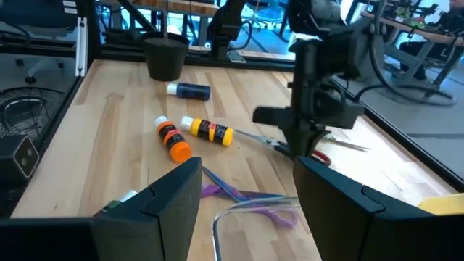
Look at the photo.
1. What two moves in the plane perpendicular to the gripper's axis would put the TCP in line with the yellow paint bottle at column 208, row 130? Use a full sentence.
In gripper coordinates, pointing the fingers straight at the yellow paint bottle at column 208, row 130 calls for a shift of 0.053 m left and 0.100 m down.
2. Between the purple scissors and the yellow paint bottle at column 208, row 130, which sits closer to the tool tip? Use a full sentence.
Out of the purple scissors and the yellow paint bottle at column 208, row 130, the TCP is closer to the purple scissors.
